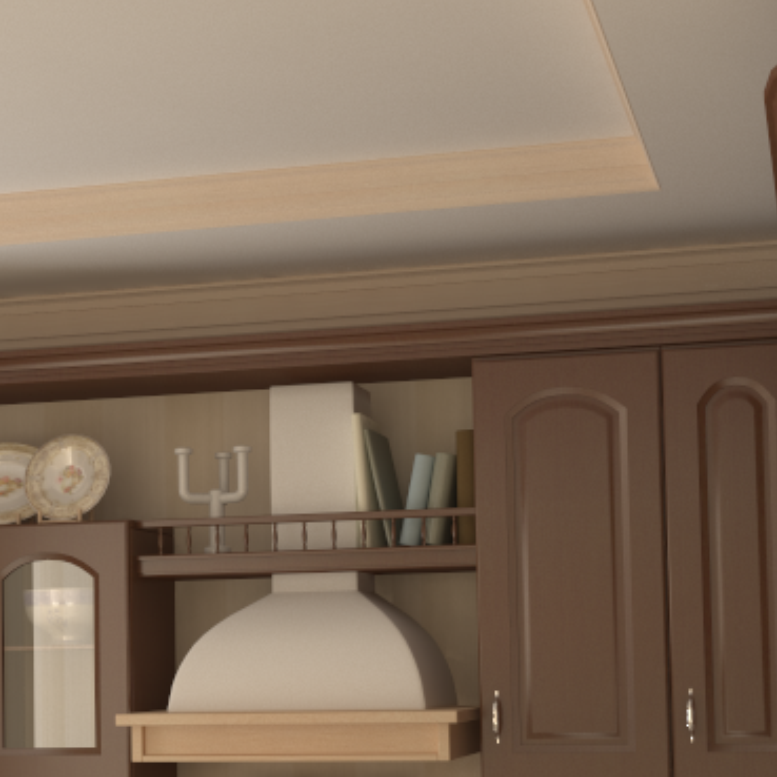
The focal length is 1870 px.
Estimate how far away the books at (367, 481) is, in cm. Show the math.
Endpoints: (356, 411), (374, 548)
Real size ≈ 31.5 cm
Size in pixels = sqrt((374 - 356)^2 + (548 - 411)^2) = 138 px
Distance = focal length * real size / size in pixels = 1870 * 31.5 / 138 = 426.8 cm
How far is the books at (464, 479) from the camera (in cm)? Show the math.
Endpoints: (464, 429), (465, 545)
Real size ≈ 26.0 cm
Size in pixels = sqrt((465 - 464)^2 + (545 - 429)^2) = 116 px
Distance = focal length * real size / size in pixels = 1870 * 26.0 / 116 = 419.1 cm
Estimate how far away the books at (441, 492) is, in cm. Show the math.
Endpoints: (443, 451), (437, 545)
Real size ≈ 21.2 cm
Size in pixels = sqrt((443 - 437)^2 + (545 - 451)^2) = 94 px
Distance = focal length * real size / size in pixels = 1870 * 21.2 / 94 = 421.7 cm
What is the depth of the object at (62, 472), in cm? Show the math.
Endpoints: (69, 434), (69, 521)
Real size ≈ 20.5 cm
Size in pixels = 521 - 434 = 87 px
Distance = focal length * real size / size in pixels = 1870 * 20.5 / 87 = 440.6 cm
